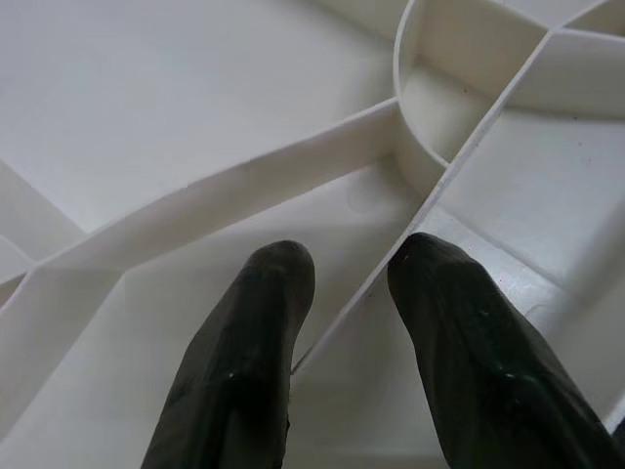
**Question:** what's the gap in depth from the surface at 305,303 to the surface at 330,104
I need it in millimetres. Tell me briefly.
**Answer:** Roughly 46 millimetres.

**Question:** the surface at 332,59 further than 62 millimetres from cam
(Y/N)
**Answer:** Y

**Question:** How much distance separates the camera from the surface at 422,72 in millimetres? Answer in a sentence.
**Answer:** The surface at 422,72 sits about 132 millimetres away.

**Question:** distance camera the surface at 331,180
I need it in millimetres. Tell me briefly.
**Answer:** 127 millimetres, roughly.

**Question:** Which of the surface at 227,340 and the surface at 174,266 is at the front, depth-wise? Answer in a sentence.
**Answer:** It's the surface at 227,340.

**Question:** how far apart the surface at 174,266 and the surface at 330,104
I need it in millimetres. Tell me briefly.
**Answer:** Approximately 75 millimetres.

